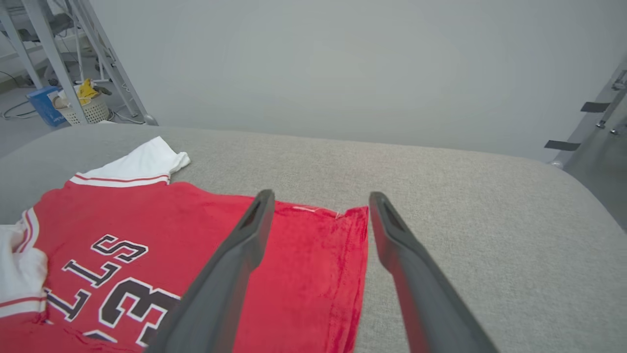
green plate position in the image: not in view
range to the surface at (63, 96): 55.3 inches
